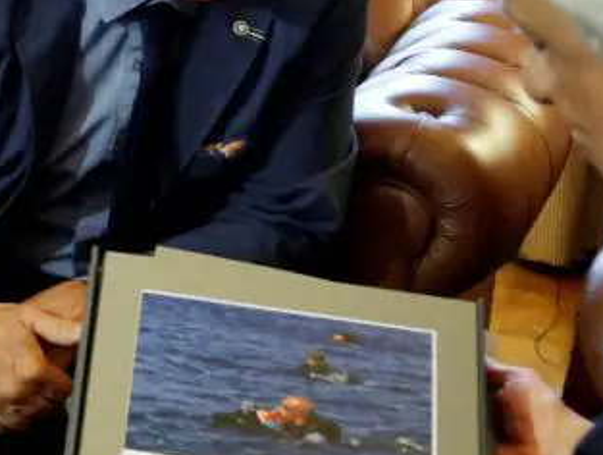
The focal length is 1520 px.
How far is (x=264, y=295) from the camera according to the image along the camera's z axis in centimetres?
132

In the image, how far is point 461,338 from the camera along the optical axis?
1.31 m

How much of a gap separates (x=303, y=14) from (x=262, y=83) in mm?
89

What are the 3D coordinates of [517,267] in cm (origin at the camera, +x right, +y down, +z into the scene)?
(46, 8, 321)

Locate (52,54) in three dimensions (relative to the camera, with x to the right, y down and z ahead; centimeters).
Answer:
(-27, -18, 163)

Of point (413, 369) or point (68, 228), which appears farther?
point (68, 228)

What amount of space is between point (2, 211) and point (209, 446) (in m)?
0.58

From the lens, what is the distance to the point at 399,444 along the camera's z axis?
121cm

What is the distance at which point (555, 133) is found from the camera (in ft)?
6.06

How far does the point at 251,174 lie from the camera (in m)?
1.74

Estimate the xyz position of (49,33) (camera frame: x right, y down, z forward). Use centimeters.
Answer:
(-27, -21, 163)

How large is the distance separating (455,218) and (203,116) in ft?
0.98

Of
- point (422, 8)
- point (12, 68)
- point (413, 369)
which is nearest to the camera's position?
point (413, 369)

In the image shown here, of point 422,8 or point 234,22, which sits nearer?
point 234,22

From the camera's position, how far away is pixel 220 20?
65.8 inches

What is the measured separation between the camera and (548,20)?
38.3 inches

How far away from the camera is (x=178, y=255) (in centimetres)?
134

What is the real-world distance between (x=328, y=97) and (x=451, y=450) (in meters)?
0.59

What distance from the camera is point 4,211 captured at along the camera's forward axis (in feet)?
5.50

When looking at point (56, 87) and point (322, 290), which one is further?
point (56, 87)

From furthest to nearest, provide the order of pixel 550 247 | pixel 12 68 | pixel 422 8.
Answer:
pixel 550 247 > pixel 422 8 > pixel 12 68

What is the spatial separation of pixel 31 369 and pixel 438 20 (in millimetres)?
858

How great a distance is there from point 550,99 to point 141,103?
70 cm
